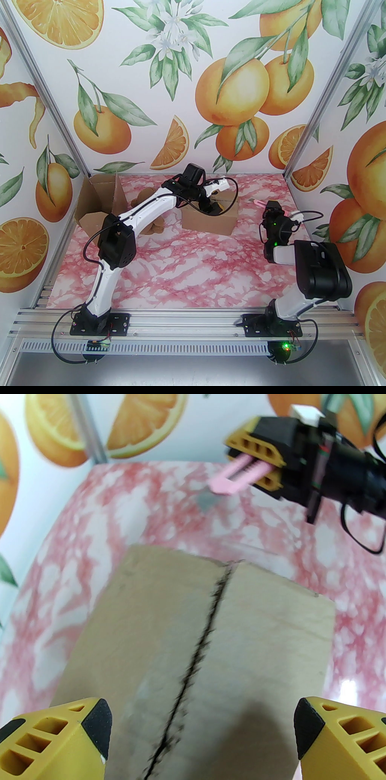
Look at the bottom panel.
Does the pink utility knife near x=231, y=478 lie on the left-hand or right-hand side of the gripper?
right
I'm trying to aim at the box near x=249, y=635 — tell me the sideways and up/down shift. In cm, please. No need to be exact.
right: 3cm, then up: 1cm
Up or down from the gripper's aim in the wrist cam: how far to the pink utility knife near x=231, y=478, in cm? No need to be exact.
up: 7cm
Tell me the gap between the fingertips and the dark ragged slit near x=201, y=650. In cm, please. No need to be exact.
3cm
